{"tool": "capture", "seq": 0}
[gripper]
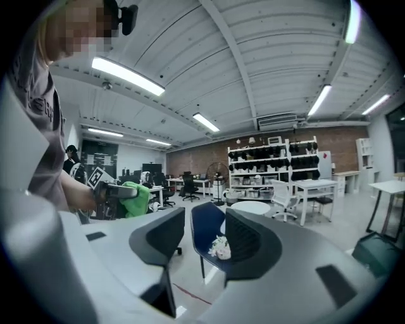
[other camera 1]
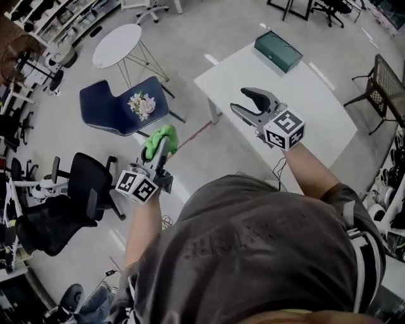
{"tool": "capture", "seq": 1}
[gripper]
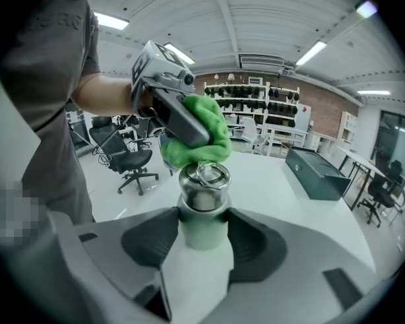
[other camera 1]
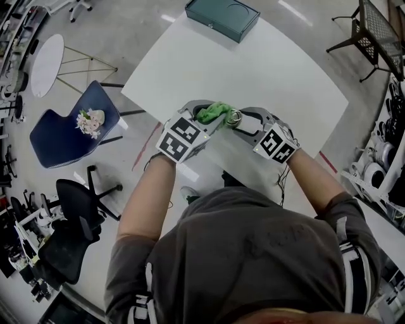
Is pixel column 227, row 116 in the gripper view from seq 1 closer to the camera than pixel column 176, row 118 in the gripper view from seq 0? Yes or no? no
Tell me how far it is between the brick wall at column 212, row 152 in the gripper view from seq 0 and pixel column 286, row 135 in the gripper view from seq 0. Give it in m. 3.24 m
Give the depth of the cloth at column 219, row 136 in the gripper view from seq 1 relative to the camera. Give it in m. 0.11 m
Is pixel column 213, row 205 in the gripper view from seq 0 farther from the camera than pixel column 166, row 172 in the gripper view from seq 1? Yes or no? no
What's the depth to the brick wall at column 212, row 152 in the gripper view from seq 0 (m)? 4.63 m
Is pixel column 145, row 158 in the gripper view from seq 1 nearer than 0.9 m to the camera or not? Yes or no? no
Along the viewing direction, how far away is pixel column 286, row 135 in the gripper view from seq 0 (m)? 2.85 m
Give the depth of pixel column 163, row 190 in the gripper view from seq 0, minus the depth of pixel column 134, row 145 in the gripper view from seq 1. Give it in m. 0.96 m
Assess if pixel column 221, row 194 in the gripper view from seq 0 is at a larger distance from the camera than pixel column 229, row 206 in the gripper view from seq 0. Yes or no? yes
